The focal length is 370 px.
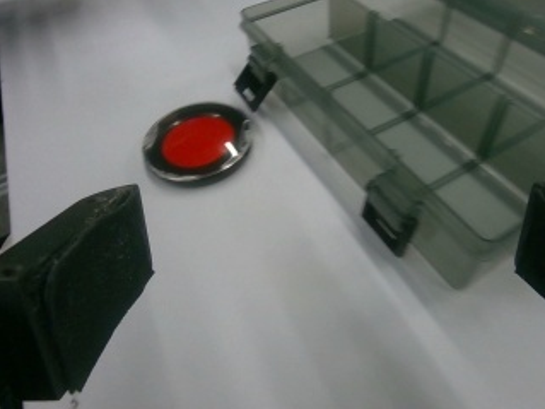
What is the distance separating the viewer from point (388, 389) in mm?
129

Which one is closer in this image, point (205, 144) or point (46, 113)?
point (205, 144)

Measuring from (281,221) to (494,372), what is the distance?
10.6cm

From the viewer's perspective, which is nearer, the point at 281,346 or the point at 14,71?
the point at 281,346

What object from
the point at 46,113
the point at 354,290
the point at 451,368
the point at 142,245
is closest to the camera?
the point at 142,245

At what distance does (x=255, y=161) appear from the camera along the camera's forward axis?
20.6cm

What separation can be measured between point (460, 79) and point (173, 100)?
0.17m

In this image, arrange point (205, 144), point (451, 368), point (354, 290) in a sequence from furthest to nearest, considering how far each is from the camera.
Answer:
1. point (205, 144)
2. point (354, 290)
3. point (451, 368)

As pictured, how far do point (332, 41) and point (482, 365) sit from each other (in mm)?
225

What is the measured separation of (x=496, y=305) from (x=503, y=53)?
6.31 inches

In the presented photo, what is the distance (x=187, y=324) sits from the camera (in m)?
0.16

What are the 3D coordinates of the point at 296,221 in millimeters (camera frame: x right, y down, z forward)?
(12, 8, 179)

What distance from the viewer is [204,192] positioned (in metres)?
0.20

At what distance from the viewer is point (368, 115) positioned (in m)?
0.21

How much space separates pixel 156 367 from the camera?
0.484ft

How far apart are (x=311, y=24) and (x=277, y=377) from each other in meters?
0.22

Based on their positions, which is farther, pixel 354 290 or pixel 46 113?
pixel 46 113

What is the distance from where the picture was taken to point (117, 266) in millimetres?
77

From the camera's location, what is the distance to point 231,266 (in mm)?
169

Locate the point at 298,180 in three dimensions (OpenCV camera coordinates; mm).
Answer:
(14, -12, 194)

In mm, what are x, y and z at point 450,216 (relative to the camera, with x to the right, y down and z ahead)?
(61, 4, 123)

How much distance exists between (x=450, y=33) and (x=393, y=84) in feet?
0.22

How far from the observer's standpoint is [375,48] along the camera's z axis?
0.731 ft
